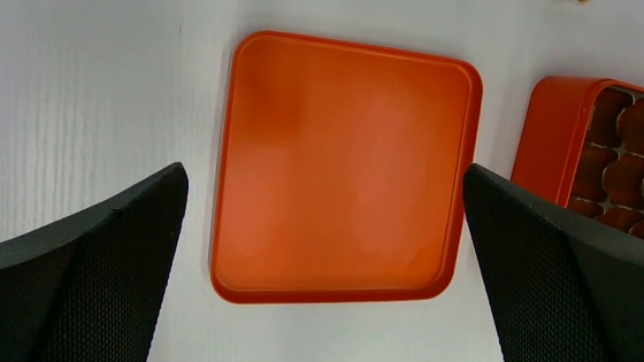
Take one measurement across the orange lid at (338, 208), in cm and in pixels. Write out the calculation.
True span ≈ 18.8 cm
Endpoints: (326, 301), (361, 45)
Span in pixels = sqrt((361 - 326)^2 + (301 - 45)^2) = 258 px
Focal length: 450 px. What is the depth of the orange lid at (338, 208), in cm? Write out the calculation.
Distance = focal length * true span / span in pixels = 450 * 18.8 / 258 = 32.8 cm
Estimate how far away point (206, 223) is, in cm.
30.1
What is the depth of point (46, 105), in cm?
26.4
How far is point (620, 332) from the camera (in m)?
0.070
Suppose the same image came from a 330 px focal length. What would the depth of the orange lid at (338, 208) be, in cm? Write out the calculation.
Distance = focal length * true span / span in pixels = 330 * 18.8 / 258 = 24.0 cm
